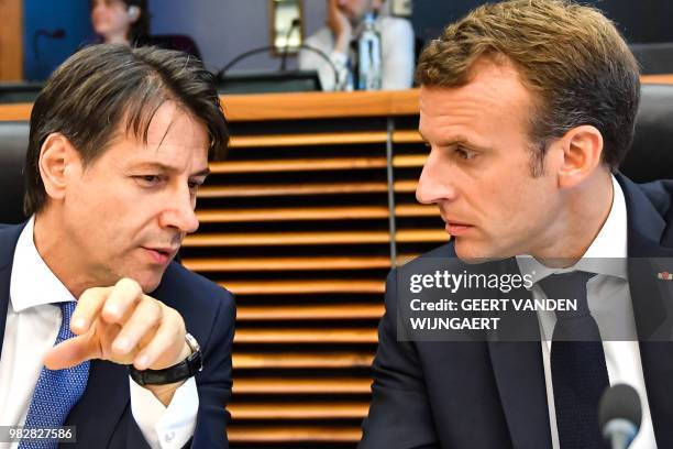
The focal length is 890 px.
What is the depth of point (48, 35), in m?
5.348
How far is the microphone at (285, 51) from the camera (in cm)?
569.9
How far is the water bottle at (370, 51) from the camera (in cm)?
316.4
